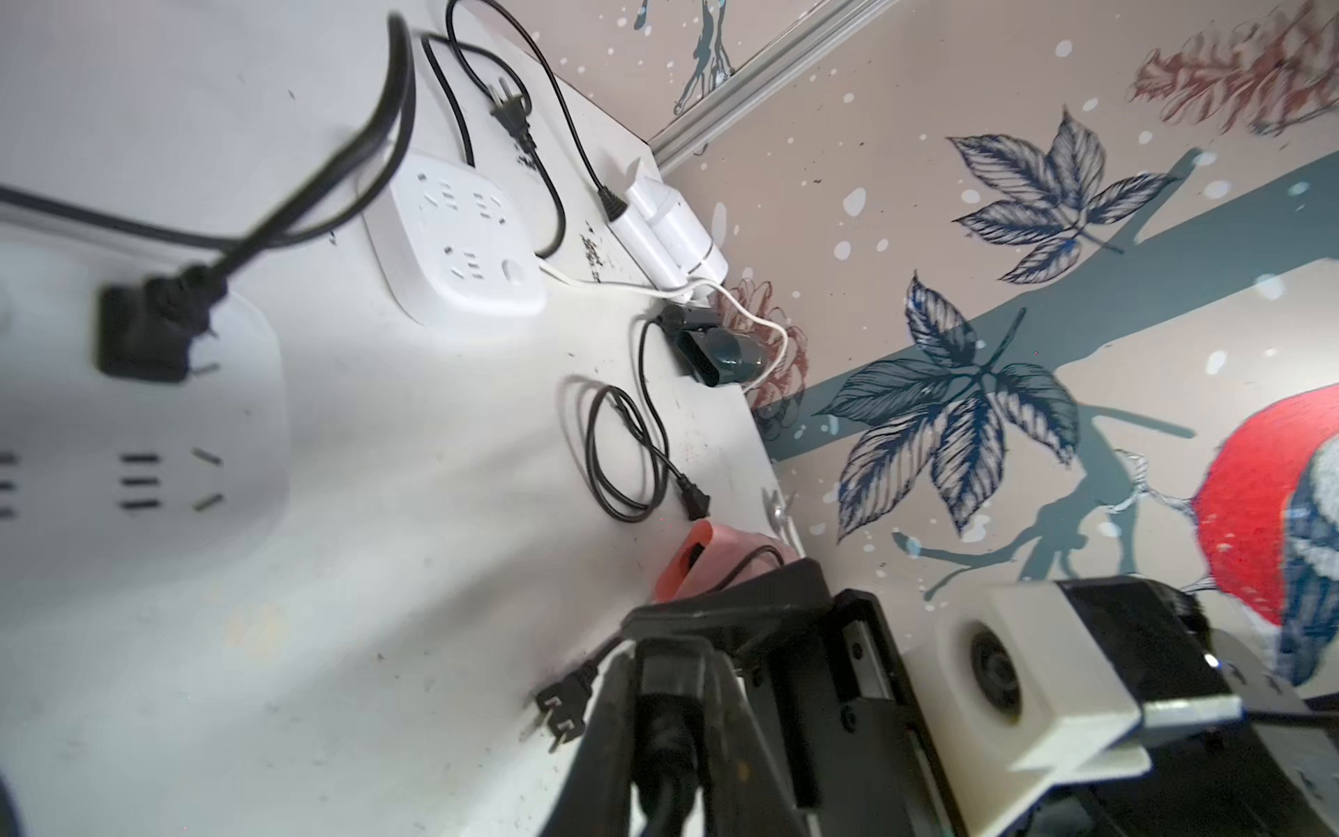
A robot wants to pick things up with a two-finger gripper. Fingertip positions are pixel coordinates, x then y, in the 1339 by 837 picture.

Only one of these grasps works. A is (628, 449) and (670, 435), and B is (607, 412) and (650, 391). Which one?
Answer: A

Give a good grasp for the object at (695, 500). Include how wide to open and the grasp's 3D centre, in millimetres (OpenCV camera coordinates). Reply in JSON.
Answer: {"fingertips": [[632, 467], [672, 441]], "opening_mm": 82, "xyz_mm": [-12, 37, 425]}

